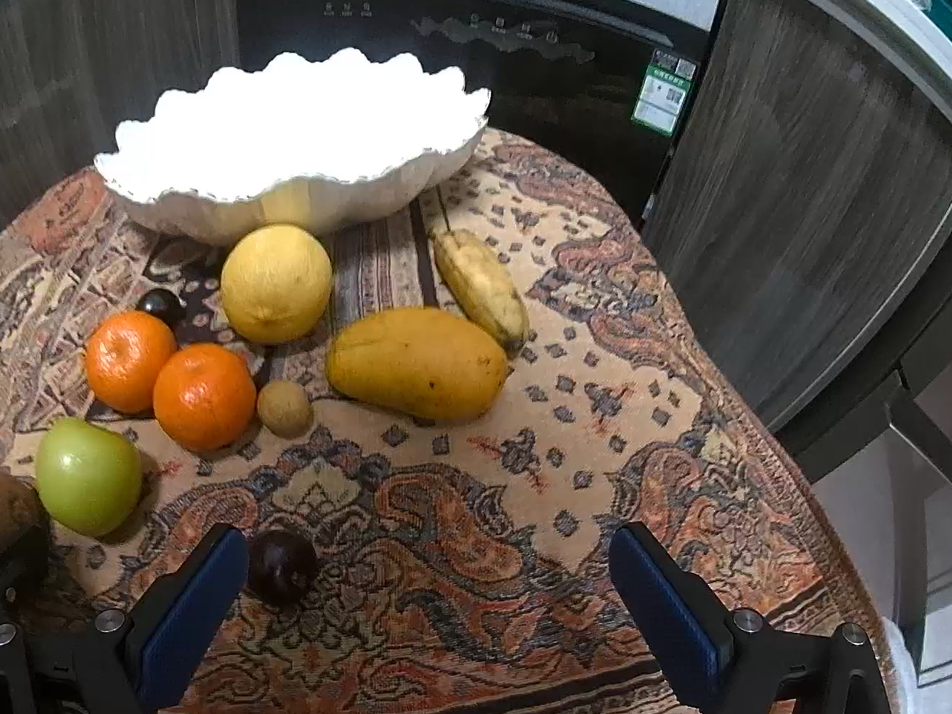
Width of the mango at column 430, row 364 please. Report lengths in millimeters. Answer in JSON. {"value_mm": 46}
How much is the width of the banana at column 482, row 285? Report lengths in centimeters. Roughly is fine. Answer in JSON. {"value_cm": 3}
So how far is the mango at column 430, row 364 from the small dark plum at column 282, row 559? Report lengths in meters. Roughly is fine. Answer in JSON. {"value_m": 0.09}
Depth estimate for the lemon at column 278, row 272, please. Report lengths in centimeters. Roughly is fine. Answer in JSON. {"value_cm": 18}
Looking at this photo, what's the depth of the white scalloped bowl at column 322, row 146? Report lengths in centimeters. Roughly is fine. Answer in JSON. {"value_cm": 32}
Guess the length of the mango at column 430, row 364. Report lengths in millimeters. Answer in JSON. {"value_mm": 74}
